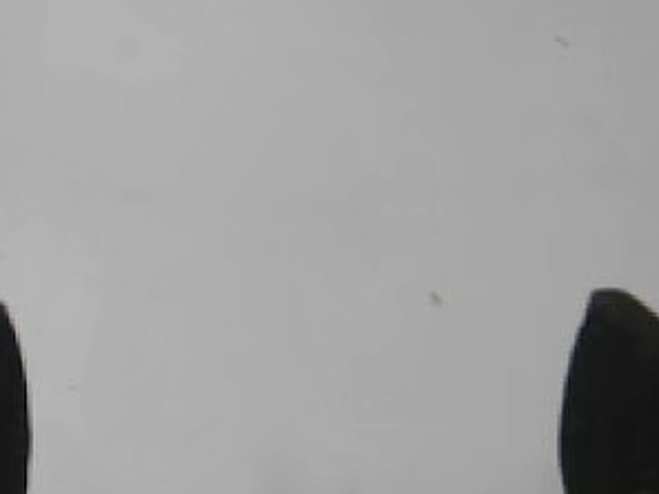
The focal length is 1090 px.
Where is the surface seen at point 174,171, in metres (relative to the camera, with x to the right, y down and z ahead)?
(-0.041, -0.020, 0.285)

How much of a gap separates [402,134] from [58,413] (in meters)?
0.117

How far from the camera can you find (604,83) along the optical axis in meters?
0.316

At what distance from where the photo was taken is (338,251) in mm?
284

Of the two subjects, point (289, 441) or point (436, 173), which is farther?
point (436, 173)

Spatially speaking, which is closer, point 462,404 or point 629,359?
point 629,359

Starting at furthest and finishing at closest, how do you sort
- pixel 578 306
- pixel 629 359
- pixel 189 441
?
pixel 578 306 > pixel 189 441 > pixel 629 359

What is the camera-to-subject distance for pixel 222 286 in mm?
275

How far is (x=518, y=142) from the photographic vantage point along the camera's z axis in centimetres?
30.4

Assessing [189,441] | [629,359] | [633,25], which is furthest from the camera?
[633,25]

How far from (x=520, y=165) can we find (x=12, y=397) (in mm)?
212

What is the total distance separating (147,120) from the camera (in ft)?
0.950

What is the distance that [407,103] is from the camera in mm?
304

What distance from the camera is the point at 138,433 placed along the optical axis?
0.850ft

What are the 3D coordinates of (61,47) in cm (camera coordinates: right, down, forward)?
(-7.3, -5.5, 29.3)

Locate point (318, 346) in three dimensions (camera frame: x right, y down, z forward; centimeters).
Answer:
(-0.3, 2.5, 27.4)

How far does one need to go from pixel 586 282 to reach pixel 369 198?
62 mm

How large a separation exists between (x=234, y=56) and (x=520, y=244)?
94mm

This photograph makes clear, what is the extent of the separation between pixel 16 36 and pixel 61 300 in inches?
3.04

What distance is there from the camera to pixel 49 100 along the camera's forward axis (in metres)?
0.287

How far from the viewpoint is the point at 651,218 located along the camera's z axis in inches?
11.87

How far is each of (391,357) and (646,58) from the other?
124mm

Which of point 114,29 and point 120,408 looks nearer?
point 120,408
